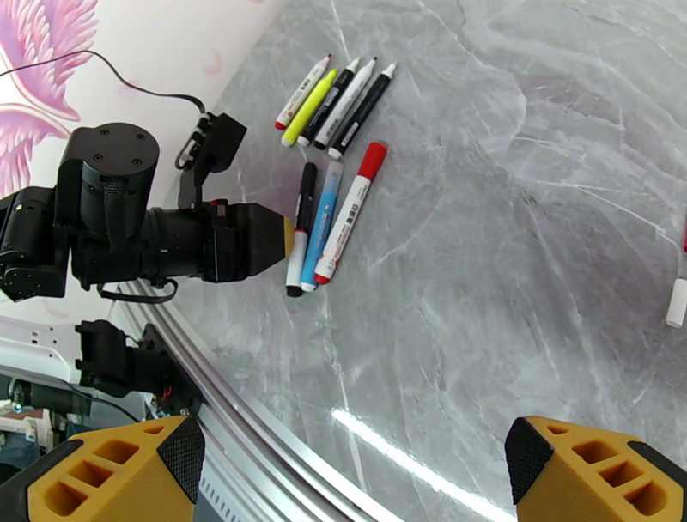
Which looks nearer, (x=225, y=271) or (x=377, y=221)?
(x=225, y=271)

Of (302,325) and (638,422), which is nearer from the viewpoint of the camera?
(638,422)

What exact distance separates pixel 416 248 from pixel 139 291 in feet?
1.67

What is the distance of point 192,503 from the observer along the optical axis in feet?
0.25

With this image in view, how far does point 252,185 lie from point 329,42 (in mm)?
247

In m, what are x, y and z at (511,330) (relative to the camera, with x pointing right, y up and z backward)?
(0.115, -0.048, -0.242)

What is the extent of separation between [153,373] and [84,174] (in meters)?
0.34

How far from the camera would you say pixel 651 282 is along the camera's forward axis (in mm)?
188

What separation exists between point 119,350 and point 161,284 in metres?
0.18

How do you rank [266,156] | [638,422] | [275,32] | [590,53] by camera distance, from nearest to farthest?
1. [638,422]
2. [590,53]
3. [266,156]
4. [275,32]

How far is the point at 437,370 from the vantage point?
0.26 meters

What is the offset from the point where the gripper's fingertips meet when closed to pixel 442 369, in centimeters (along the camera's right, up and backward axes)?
(6.6, -3.1, -17.2)

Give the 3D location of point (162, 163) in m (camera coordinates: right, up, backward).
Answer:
(-0.371, 0.195, -0.618)

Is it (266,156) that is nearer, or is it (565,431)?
(565,431)

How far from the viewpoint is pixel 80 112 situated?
460mm

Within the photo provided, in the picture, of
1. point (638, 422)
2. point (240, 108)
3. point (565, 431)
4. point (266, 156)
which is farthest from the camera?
point (240, 108)

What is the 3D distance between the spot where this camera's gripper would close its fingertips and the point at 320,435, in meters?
0.24

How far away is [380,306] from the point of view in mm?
306

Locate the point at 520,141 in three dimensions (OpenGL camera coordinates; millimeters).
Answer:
(144, 104, -273)

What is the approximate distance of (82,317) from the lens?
1.938 ft

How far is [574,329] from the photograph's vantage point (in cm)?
21.5

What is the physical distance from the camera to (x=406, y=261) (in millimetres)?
304

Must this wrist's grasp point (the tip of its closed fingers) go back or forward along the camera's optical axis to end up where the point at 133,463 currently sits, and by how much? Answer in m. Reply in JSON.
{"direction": "back", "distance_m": 0.032}

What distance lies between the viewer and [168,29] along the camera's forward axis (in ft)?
1.69

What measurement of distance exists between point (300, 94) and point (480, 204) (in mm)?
287

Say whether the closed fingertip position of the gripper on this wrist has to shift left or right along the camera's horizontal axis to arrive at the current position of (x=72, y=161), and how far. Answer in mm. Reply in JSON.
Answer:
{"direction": "left", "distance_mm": 163}

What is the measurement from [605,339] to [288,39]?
629mm
